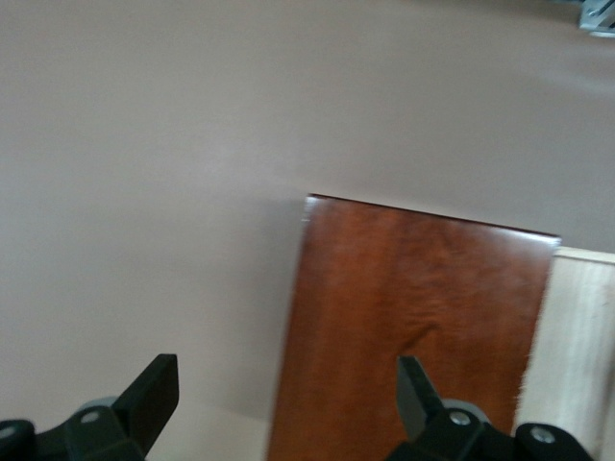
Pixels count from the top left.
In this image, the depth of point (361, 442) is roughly 415 millimetres.
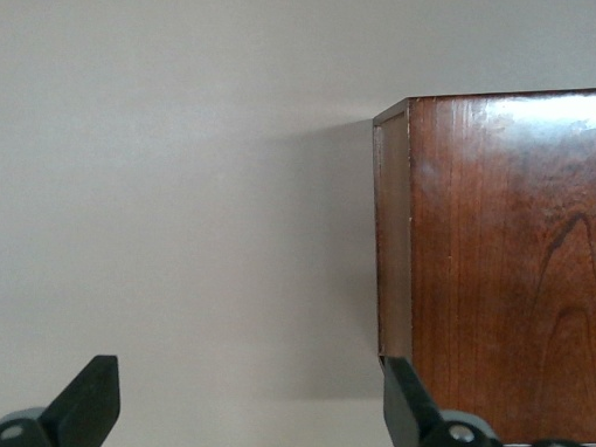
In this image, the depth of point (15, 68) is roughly 623 millimetres.
